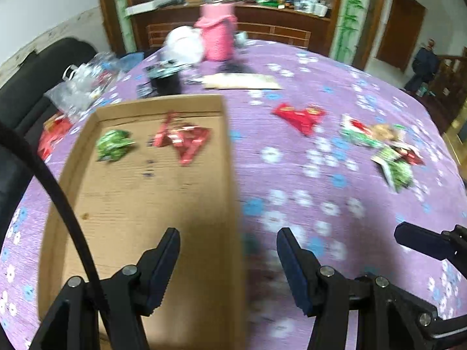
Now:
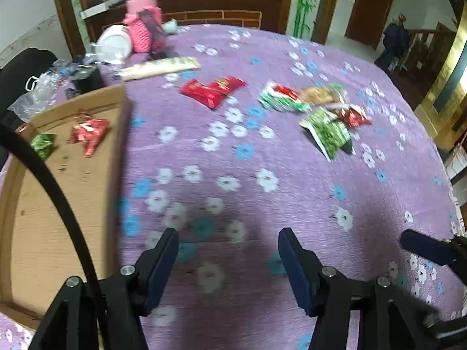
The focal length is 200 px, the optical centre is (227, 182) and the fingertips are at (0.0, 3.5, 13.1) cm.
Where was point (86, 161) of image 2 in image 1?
[183, 170]
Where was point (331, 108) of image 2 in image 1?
[394, 146]
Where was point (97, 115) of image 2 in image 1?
[191, 120]
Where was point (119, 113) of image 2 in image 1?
[221, 124]
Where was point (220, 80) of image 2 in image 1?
[310, 108]
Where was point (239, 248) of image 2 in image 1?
[341, 265]
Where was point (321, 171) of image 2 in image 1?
[391, 202]
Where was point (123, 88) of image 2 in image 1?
[222, 97]
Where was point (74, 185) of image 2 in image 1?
[170, 195]
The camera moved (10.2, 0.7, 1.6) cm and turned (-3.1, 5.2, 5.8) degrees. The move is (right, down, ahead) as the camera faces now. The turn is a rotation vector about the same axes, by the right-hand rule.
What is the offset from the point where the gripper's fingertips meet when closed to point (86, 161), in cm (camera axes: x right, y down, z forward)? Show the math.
In image 1: (183, 170)
Lens distortion: too large to triangulate
Estimated depth ≈ 20.3 cm
Right of the camera ≈ -17.5 cm
Down from the camera ≈ -2.7 cm
Offset = (right, down, depth) − fingertips = (-17.5, -2.7, 20.3) − (0.0, 3.5, 13.1) = (-17.5, -6.2, 7.2) cm
Between the fingers? no
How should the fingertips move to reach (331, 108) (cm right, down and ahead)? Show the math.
In image 1: (394, 146)
Lens distortion: too large to triangulate
Estimated depth ≈ 26.6 cm
Right of the camera ≈ 16.4 cm
Down from the camera ≈ -11.6 cm
Offset = (right, down, depth) − fingertips = (16.4, -11.6, 26.6) − (0.0, 3.5, 13.1) = (16.4, -15.1, 13.5) cm
Between the fingers? no
